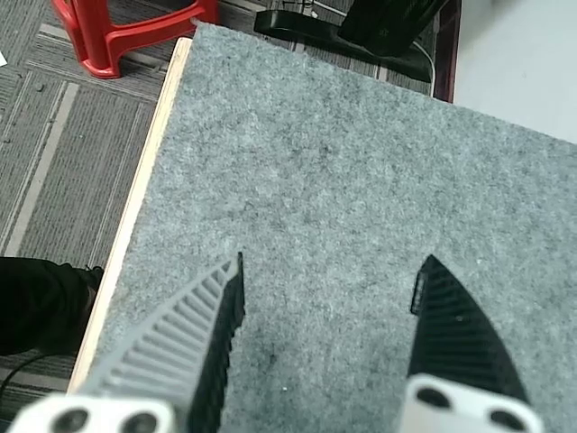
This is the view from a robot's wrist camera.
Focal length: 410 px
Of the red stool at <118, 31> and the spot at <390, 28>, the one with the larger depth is the spot at <390, 28>.
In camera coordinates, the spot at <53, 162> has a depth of 933 mm.
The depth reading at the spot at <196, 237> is 198 mm.
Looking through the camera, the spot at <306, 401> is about 193 mm away.
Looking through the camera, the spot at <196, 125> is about 210 mm away.
